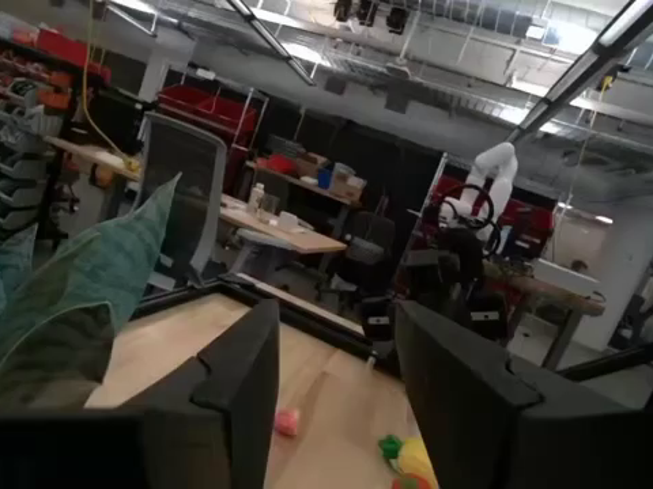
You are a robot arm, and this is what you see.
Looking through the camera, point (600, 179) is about 5.00 meters away.
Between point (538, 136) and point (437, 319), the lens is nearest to point (437, 319).
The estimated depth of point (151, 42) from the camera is 5.20 meters.
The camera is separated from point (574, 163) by 5.04 meters.
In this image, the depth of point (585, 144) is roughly 5.02 meters.
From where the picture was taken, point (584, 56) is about 3.12 meters away.
